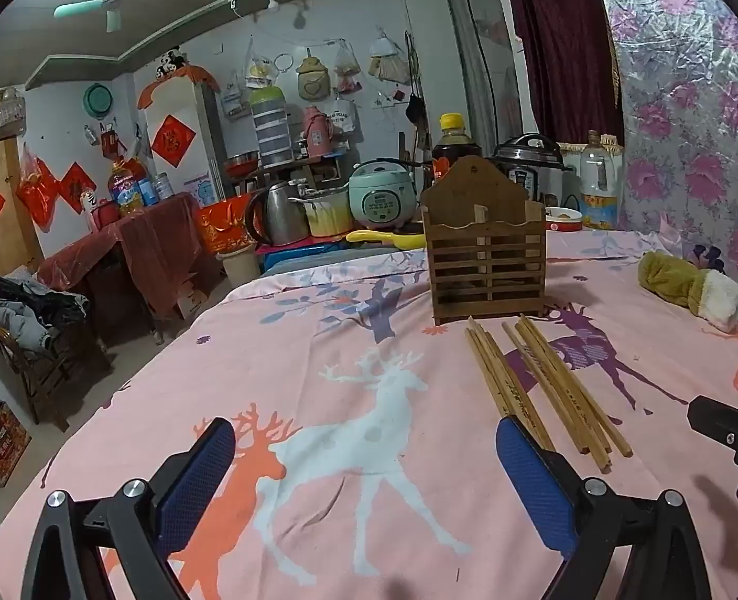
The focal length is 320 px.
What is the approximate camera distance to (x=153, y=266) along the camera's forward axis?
58.32 inches

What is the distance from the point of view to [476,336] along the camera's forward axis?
1.091 ft

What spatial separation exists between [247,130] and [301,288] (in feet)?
7.546

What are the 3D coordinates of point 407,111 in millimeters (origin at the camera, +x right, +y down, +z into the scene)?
(291, -1450, 2158)

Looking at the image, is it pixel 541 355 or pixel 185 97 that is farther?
pixel 185 97

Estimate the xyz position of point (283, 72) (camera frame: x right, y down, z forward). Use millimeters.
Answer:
(-665, -1820, 2029)

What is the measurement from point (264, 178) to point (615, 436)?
93.87 inches

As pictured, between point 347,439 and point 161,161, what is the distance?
2.715 meters

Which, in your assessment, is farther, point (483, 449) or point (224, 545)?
point (483, 449)

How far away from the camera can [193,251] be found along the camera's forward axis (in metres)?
1.896

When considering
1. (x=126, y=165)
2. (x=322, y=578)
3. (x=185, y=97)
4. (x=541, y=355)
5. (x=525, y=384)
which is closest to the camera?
(x=322, y=578)

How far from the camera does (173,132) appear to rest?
1.911 meters

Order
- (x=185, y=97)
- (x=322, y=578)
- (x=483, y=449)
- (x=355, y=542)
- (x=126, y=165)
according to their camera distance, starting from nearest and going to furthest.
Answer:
(x=322, y=578)
(x=355, y=542)
(x=483, y=449)
(x=185, y=97)
(x=126, y=165)

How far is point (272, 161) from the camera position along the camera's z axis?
205.0 cm

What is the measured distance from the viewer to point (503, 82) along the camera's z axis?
6.096 feet

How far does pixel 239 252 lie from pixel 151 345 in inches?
32.03

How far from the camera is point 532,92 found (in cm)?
91.2

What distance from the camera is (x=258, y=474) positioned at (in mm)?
197

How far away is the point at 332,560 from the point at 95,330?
7.704 feet

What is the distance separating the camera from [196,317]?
6.000ft

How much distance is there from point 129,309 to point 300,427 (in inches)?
97.30

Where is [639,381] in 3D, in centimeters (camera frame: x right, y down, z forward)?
(24.9, 6.7, 21.2)

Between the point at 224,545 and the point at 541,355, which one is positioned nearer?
the point at 224,545
